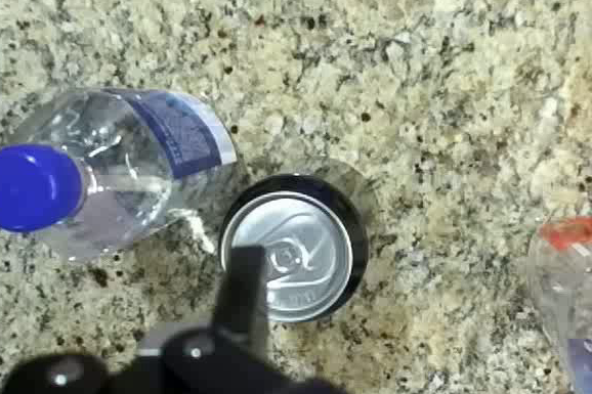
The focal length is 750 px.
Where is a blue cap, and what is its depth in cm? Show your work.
Position in the image: (27, 177)
Opposite edges: (17, 145), (41, 227)
Apparent size = sqrt((41 - 17)^2 + (227 - 145)^2) = 85 px
Physical size ≈ 2.9 cm
Depth = focal length * physical size / apparent size = 750 * 2.9 / 85 = 25.6 cm
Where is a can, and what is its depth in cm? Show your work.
Position in the image: (300, 216)
Opposite edges: (286, 174), (314, 318)
Apparent size = sqrt((314 - 286)^2 + (318 - 174)^2) = 147 px
Physical size ≈ 6.1 cm
Depth = focal length * physical size / apparent size = 750 * 6.1 / 147 = 31.1 cm
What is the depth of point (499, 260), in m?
0.42
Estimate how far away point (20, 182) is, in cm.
25.0
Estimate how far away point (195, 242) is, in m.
0.44
